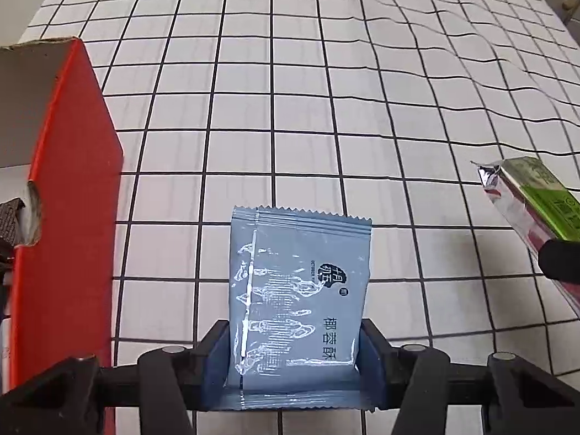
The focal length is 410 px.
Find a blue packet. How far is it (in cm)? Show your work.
Position in the image: (299, 268)
Opposite edges: (229, 307), (361, 315)
Apparent size = sqrt((361 - 229)^2 + (315 - 307)^2) = 132 px
Actual size ≈ 4.8 cm
Distance from the camera = focal length * actual size / apparent size = 410 * 4.8 / 132 = 14.9 cm
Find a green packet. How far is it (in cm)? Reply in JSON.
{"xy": [526, 193], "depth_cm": 18.2}
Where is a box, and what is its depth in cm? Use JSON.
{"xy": [5, 123], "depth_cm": 22.3}
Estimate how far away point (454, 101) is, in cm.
33.5
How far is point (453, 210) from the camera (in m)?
0.28
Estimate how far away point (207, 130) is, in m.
0.29
